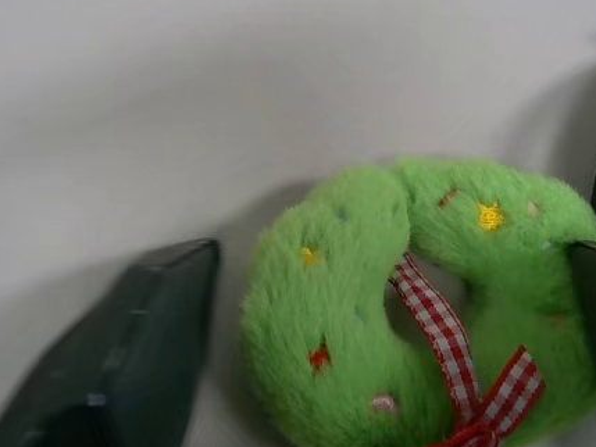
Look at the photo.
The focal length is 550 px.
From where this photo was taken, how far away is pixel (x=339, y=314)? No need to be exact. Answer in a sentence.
Measured from the camera, pixel (x=339, y=314) is 9 centimetres away.
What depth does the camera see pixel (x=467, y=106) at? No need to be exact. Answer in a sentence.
Along the camera's viewing axis, pixel (x=467, y=106) is 14 centimetres out.
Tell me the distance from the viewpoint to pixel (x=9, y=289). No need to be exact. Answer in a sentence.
Along the camera's viewing axis, pixel (x=9, y=289) is 11 centimetres out.
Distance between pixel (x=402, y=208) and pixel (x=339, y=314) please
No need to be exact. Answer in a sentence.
Measured in 3D, the distance from pixel (x=402, y=208) to pixel (x=339, y=314) is 2 centimetres.
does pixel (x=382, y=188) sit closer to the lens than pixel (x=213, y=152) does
yes
